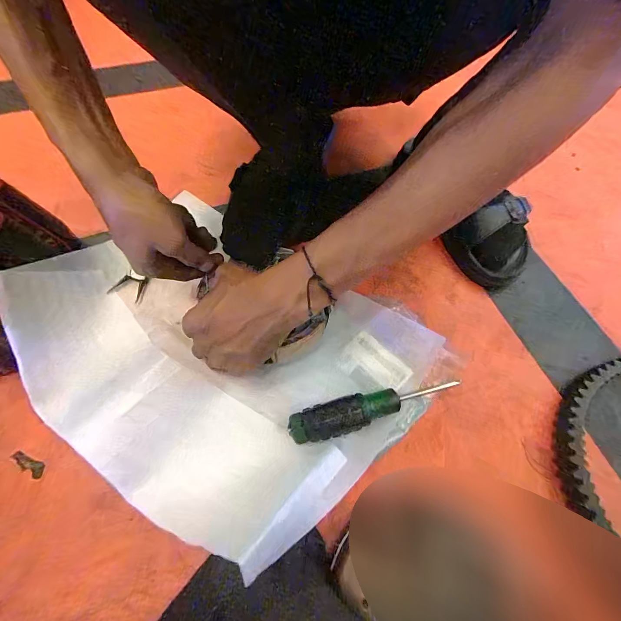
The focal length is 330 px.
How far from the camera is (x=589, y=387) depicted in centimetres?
33.8

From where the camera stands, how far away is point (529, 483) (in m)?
0.305

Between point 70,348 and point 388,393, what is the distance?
0.317 meters

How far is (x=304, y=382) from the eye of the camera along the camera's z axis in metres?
0.339

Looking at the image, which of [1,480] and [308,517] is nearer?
[308,517]

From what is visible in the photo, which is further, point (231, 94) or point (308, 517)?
point (231, 94)

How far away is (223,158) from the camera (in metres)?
0.498

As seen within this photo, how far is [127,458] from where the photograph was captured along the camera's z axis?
0.272 meters

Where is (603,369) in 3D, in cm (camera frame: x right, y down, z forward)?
(31.0, 6.3, 34.4)

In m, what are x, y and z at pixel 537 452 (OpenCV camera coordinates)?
(0.220, 0.138, 0.316)

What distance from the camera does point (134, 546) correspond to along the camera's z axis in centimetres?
27.3

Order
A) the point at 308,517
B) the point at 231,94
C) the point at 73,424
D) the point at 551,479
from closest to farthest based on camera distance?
the point at 308,517 → the point at 73,424 → the point at 551,479 → the point at 231,94

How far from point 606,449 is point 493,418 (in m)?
0.111

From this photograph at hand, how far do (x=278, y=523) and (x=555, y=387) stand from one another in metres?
0.316

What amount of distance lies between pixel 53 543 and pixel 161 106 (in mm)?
598

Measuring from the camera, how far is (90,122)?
0.239 metres

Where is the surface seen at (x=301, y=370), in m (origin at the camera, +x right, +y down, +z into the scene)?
(-0.010, 0.064, 0.344)

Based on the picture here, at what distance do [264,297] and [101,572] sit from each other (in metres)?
0.260

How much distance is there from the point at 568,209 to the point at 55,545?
0.744 meters

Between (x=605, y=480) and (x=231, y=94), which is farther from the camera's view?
(x=231, y=94)

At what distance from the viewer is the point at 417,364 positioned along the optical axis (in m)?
0.337

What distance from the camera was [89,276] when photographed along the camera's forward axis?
1.200ft

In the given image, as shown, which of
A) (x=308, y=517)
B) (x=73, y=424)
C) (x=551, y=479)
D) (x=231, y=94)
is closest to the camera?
(x=308, y=517)
